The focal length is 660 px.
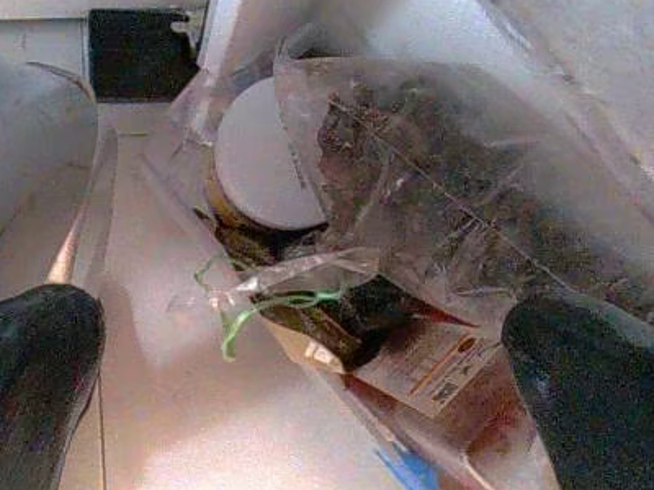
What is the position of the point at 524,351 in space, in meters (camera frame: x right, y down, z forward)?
(0.029, 0.016, 0.103)

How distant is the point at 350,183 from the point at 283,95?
47 mm

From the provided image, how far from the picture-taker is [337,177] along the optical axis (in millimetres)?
285

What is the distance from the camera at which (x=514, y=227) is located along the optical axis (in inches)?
9.35

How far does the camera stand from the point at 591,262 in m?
0.224

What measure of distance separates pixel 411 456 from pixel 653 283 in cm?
18.5

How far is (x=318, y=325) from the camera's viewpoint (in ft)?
1.086

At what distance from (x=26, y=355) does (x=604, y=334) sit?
69mm

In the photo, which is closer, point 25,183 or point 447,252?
point 25,183

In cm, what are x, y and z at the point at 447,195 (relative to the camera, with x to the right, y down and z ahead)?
(4.3, -1.8, 25.1)

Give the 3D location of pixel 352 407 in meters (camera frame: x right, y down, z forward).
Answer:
(0.013, 0.090, 0.371)

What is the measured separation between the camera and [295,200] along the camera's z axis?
0.328 metres

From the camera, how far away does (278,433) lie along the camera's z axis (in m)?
0.534

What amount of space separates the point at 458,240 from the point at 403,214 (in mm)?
25

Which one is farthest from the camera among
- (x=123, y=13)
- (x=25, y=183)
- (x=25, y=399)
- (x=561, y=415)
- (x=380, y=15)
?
(x=123, y=13)

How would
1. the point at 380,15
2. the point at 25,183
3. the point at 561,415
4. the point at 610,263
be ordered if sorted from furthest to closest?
the point at 380,15 > the point at 610,263 > the point at 25,183 > the point at 561,415

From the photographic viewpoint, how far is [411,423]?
0.289 m

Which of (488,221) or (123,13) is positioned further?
(123,13)

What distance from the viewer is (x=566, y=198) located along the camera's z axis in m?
0.238

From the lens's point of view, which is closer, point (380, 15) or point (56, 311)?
point (56, 311)

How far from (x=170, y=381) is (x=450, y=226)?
34.1 cm

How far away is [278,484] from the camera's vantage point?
53.2 centimetres

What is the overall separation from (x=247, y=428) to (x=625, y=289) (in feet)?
1.229
